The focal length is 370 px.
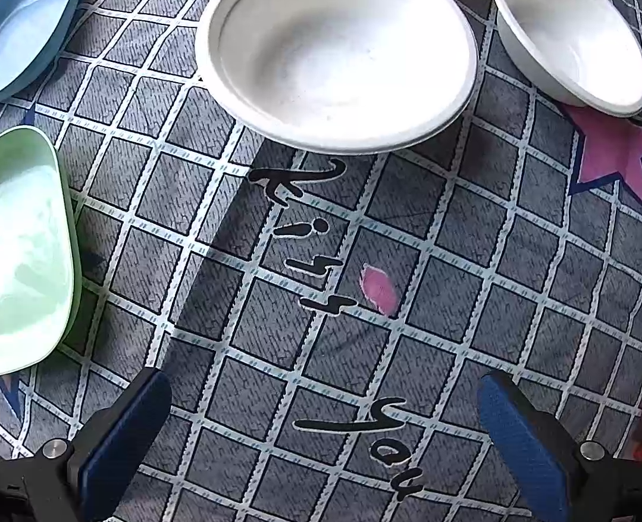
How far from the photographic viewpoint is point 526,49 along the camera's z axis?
0.19 metres

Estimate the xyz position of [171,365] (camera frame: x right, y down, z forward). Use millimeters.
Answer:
(-97, 68, 218)

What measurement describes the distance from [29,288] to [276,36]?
0.26 m

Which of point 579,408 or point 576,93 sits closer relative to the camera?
point 576,93

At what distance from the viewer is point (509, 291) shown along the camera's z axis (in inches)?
9.09

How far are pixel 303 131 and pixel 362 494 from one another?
9.28 inches

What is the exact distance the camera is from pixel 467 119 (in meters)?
0.24

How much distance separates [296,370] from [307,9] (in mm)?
254

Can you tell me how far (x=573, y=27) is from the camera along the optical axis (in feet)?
0.76

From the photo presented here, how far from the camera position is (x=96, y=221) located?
22.2cm

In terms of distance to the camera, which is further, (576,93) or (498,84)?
(498,84)

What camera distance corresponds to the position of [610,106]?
7.28 inches

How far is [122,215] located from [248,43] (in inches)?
5.71

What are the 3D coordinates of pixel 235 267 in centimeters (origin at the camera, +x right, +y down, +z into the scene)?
(-5.4, 0.4, 22.7)

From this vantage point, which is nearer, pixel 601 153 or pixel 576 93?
pixel 576 93

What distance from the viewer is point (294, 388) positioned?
0.23 m

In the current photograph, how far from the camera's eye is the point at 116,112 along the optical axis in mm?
225

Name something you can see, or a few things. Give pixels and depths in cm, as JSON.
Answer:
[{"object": "round white bowls", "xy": [338, 49], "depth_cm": 23.3}]
